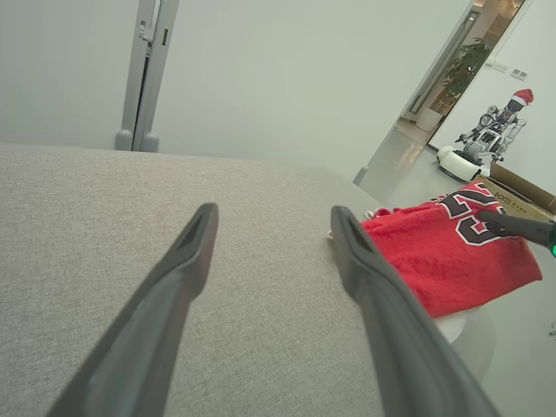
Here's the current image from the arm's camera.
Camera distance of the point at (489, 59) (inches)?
~137.8 in.
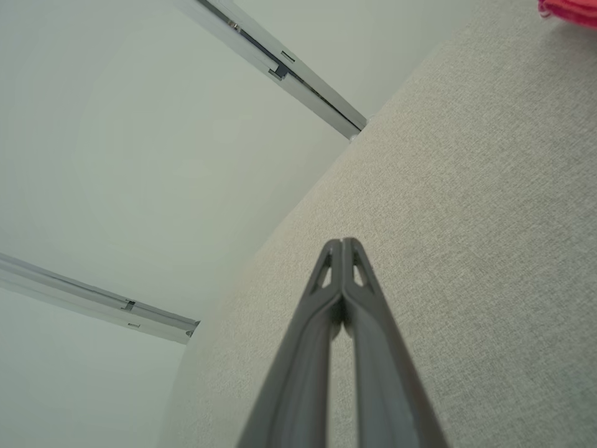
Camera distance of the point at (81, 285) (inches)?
~46.3 in.
